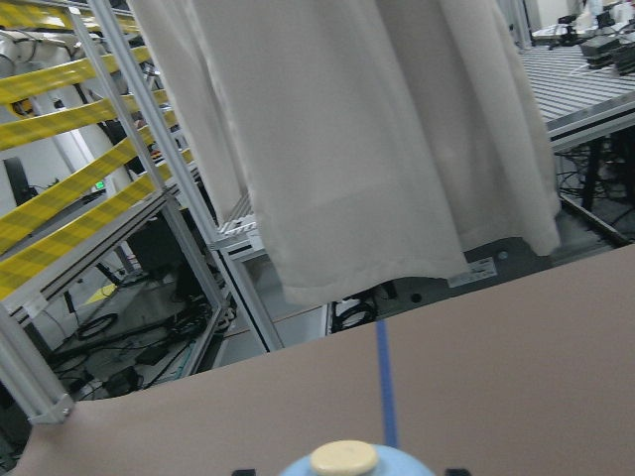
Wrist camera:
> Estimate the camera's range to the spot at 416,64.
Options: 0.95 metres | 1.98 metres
0.95 metres
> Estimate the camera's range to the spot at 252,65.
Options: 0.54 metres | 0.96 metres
0.96 metres
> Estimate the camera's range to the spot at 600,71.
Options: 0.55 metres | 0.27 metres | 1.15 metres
1.15 metres
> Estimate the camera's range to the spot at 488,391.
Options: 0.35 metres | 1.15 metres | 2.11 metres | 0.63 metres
0.35 metres
